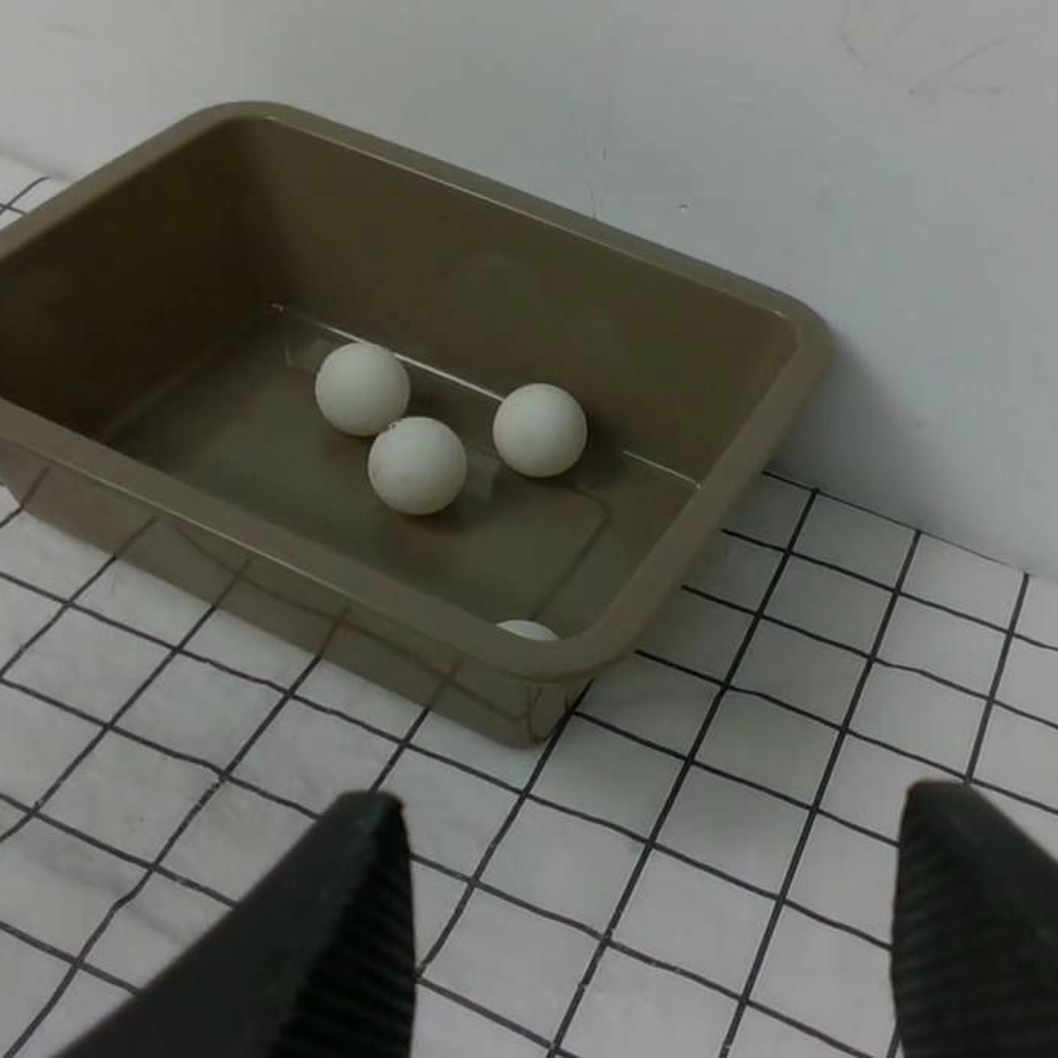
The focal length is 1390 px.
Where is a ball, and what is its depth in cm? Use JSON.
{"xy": [360, 375], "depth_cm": 59.0}
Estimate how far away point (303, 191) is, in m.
0.622
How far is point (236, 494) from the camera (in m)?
0.573
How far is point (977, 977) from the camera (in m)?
0.097
